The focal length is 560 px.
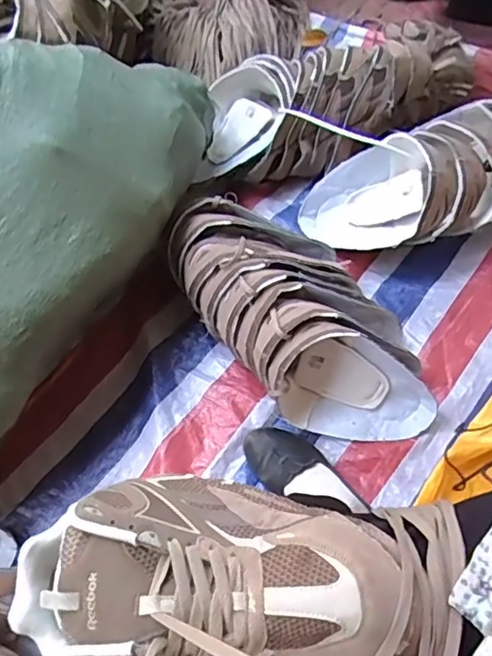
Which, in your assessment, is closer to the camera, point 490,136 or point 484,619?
point 484,619

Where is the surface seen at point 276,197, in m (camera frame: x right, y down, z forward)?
(0.058, -0.239, 1.076)

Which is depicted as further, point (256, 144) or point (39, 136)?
point (256, 144)

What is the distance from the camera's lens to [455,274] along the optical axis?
0.969 m

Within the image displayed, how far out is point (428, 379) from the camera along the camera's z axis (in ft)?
2.895

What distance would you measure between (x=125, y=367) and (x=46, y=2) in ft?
1.851

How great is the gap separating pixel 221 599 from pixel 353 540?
0.293 feet

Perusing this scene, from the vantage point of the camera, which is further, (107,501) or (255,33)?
(255,33)

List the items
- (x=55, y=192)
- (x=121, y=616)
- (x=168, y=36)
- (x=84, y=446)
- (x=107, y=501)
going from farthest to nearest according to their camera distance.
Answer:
(x=168, y=36)
(x=84, y=446)
(x=55, y=192)
(x=107, y=501)
(x=121, y=616)

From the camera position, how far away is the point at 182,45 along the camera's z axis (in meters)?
1.134

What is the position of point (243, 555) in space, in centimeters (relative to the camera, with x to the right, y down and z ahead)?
(-0.2, 14.6, 34.2)

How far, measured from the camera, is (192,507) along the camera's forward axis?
0.383 metres

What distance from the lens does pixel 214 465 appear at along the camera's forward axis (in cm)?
83.6

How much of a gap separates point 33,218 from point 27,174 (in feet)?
0.189

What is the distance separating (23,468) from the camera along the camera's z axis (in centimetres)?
84.7

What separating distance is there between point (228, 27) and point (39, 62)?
0.492m

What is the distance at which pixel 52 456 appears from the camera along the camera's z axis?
0.870m

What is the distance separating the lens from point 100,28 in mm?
959

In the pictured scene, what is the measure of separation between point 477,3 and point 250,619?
1328 mm

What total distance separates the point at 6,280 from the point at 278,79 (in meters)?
0.620

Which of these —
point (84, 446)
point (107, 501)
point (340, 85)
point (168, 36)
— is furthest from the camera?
point (168, 36)

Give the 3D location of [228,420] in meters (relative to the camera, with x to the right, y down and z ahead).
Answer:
(-0.026, 0.148, 0.866)

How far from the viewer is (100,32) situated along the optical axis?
96.1 centimetres
